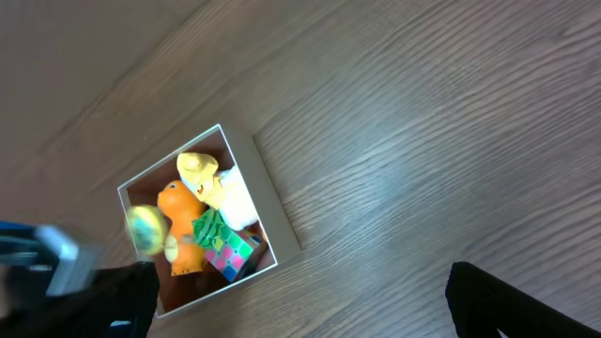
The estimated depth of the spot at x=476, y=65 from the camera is 38 cm.
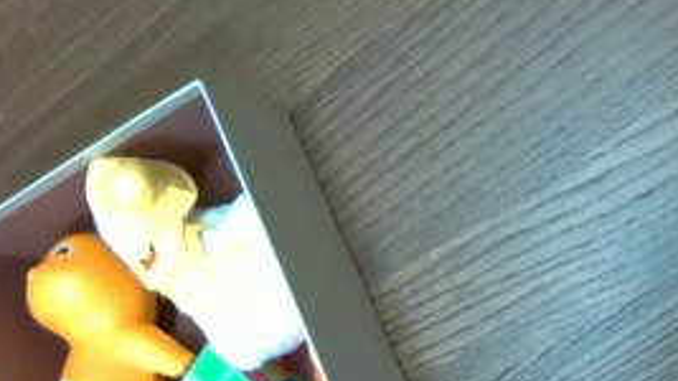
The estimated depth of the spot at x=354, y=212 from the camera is 46 cm.
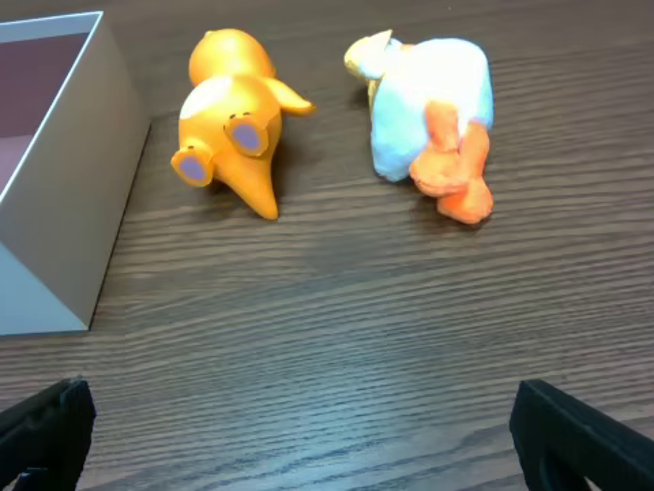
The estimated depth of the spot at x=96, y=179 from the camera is 26 cm.
